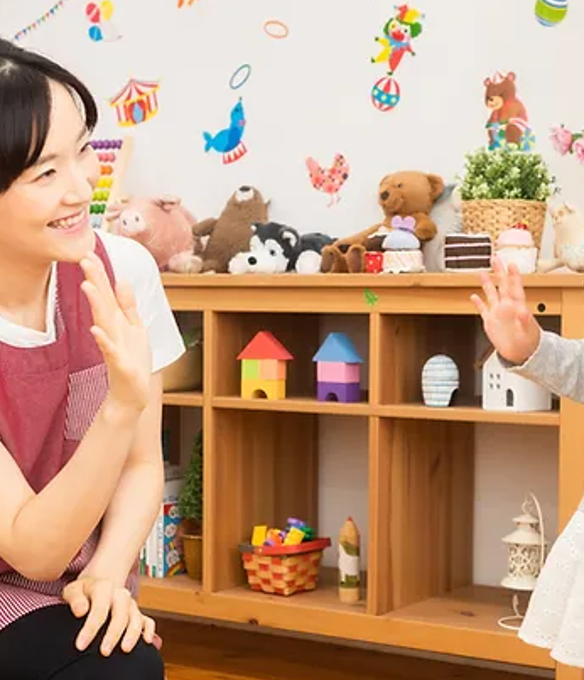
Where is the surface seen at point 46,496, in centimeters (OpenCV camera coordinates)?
(-26, 17, 141)

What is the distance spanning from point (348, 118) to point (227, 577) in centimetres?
96

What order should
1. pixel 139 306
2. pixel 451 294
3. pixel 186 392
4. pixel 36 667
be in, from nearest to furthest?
pixel 36 667
pixel 139 306
pixel 451 294
pixel 186 392

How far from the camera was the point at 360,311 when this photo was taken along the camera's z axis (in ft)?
7.58

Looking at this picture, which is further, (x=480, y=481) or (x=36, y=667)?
(x=480, y=481)

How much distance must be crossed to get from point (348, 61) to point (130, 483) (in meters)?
1.36

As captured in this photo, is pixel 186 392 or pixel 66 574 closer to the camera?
pixel 66 574

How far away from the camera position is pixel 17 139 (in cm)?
147

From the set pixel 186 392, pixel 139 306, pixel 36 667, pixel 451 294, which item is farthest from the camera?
pixel 186 392

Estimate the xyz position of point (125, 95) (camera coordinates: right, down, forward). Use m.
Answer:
(-0.38, -0.56, 3.05)

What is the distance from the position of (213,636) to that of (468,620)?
73cm

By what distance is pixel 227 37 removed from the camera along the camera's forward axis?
9.47 ft

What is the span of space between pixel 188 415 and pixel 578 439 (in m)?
1.09

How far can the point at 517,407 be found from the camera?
220cm

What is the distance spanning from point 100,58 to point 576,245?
137 centimetres

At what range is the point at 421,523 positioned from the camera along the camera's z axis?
2399mm

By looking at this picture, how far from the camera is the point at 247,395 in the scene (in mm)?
2496

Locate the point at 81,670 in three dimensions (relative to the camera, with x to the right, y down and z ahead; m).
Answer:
(-0.23, 0.36, 1.44)

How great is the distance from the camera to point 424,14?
2608mm

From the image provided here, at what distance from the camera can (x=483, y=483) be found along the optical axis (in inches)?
101

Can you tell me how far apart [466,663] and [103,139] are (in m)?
1.44

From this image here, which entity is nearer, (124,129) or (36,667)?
(36,667)

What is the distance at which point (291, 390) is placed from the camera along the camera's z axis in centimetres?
265
